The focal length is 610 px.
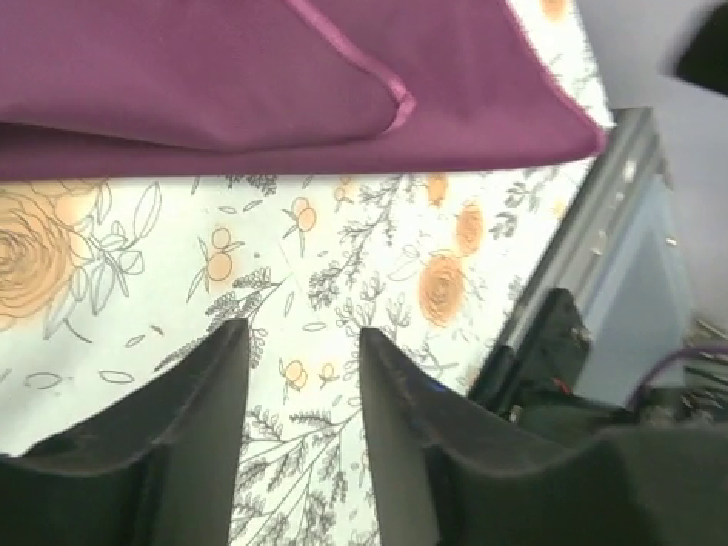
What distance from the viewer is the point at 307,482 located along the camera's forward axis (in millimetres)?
271

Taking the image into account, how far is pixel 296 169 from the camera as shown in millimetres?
247

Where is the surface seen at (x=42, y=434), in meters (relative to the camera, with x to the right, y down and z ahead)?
(-0.103, 0.052, 0.185)

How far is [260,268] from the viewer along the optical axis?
0.243m

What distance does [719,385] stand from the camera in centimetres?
62.5

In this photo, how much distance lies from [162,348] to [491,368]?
0.727 feet

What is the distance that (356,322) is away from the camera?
28.6cm

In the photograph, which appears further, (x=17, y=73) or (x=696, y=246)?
(x=696, y=246)

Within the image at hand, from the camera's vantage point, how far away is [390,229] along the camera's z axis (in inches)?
11.74

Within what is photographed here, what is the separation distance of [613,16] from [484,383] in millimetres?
295

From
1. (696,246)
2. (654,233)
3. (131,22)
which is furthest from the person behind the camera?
(696,246)

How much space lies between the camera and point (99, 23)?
0.185m

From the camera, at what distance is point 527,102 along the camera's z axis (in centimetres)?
37.3

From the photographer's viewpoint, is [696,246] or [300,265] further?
[696,246]

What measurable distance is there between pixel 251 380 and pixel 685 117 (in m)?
0.434

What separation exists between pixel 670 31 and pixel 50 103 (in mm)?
440

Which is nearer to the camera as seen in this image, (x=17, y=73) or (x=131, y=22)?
(x=17, y=73)

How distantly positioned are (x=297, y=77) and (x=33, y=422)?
16.0cm

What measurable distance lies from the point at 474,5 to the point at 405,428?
11.89 inches

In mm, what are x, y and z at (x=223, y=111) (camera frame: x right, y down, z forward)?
(-52, -60, 218)

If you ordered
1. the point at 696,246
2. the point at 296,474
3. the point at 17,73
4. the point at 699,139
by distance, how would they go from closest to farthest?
the point at 17,73
the point at 296,474
the point at 699,139
the point at 696,246

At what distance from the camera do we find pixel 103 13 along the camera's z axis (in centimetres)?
18.6

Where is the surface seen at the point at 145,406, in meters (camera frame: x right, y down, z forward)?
(-0.033, 0.020, 0.088)
